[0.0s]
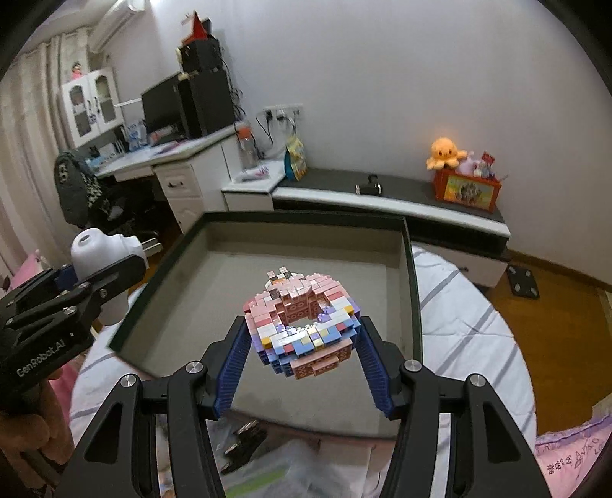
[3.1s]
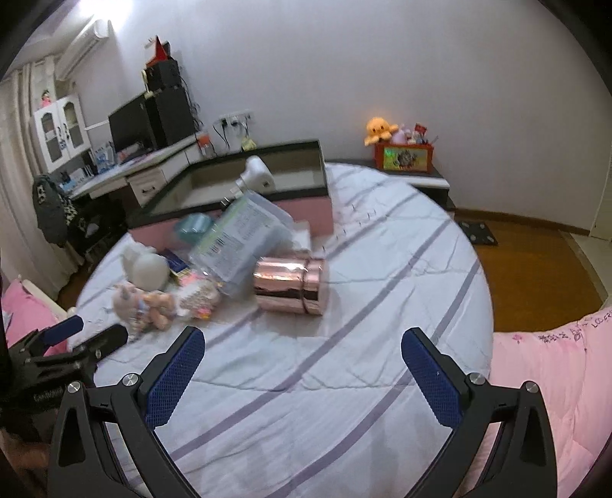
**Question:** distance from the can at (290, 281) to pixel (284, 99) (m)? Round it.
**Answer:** The distance is about 1.41 meters.

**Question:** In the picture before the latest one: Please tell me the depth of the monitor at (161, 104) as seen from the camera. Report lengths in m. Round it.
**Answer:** Roughly 1.12 meters from the viewpoint.

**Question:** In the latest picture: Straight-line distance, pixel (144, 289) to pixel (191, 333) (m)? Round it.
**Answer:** Roughly 0.17 meters in a straight line.

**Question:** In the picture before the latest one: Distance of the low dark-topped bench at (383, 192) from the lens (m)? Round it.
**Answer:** Estimated at 1.04 meters.

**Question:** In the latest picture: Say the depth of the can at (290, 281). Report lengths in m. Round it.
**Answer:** 0.17 meters or so.

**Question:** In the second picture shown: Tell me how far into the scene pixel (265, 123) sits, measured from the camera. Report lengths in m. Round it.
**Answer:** Pixel (265, 123) sits about 1.29 meters away.

